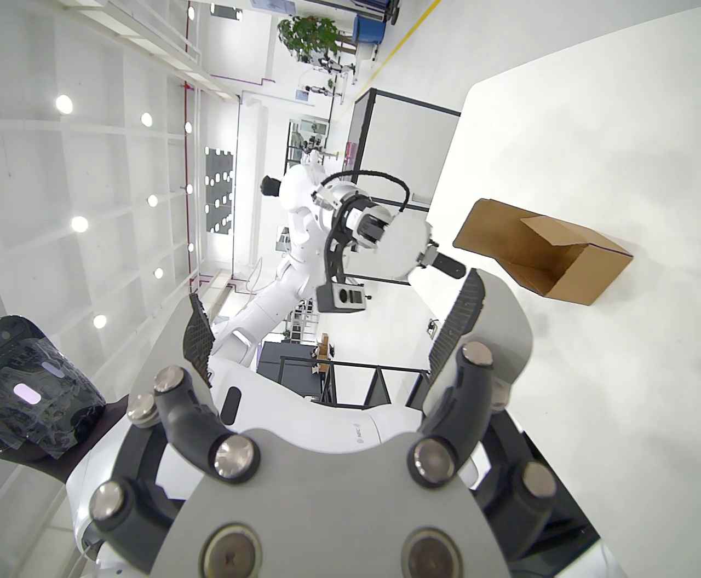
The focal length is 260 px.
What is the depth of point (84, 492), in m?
0.297
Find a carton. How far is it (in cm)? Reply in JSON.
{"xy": [547, 258], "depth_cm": 38.6}
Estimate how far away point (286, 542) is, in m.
0.046
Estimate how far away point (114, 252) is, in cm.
445.8
